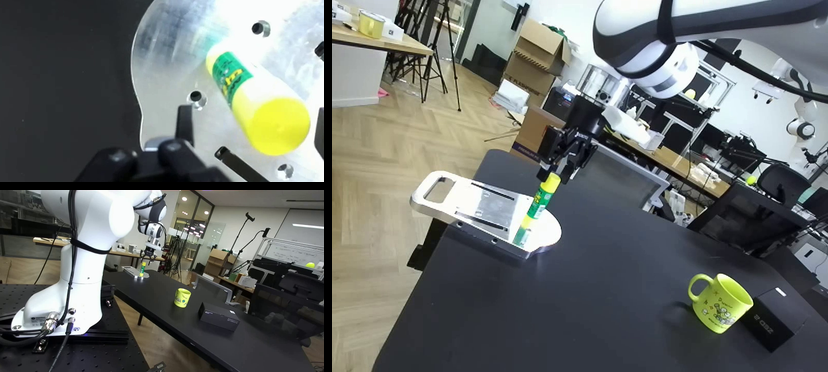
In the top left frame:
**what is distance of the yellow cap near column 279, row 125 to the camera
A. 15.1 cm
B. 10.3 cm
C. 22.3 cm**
A. 15.1 cm

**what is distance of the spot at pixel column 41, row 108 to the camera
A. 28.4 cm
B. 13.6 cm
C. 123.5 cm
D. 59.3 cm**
A. 28.4 cm

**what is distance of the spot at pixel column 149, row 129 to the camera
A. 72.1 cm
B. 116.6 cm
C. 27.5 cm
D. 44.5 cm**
C. 27.5 cm

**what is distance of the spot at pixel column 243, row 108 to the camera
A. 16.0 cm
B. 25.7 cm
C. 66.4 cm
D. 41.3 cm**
A. 16.0 cm

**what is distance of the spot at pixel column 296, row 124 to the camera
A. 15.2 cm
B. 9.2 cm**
A. 15.2 cm

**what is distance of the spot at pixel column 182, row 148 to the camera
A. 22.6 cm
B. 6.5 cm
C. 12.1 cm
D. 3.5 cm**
C. 12.1 cm

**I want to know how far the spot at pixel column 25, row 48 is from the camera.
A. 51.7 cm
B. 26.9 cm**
B. 26.9 cm

